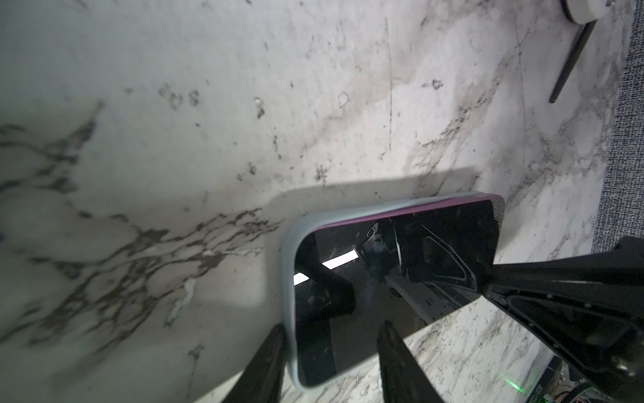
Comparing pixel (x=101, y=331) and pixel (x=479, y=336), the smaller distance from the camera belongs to pixel (x=101, y=331).
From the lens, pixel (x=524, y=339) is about 28.9 cm away.
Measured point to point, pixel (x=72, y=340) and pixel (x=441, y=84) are 17.8 cm apart.
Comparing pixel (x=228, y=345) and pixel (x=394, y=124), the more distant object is pixel (x=394, y=124).
